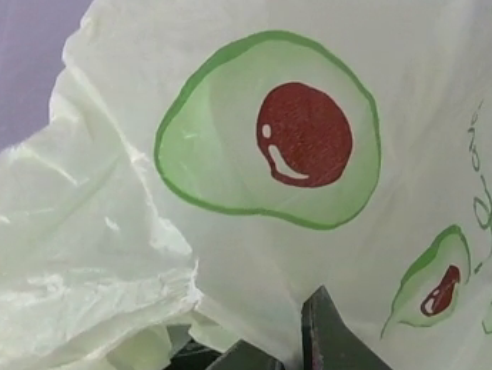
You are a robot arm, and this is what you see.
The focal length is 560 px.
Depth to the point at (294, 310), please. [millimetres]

115 mm

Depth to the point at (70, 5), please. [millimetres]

717 mm

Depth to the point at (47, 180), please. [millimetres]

149 mm

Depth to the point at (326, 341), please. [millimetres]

96 mm

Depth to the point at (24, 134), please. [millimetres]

736 mm

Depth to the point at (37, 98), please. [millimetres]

731 mm

